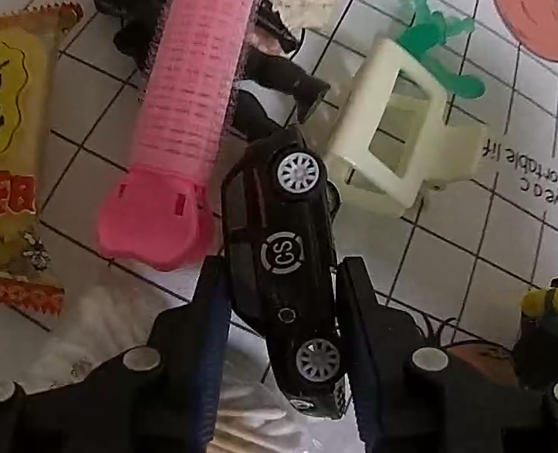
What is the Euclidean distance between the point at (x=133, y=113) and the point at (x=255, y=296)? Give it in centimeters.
8.6
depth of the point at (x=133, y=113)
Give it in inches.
6.2
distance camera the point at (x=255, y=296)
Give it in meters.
0.109
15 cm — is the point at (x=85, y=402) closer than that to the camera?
yes
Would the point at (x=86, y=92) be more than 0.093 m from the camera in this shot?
yes
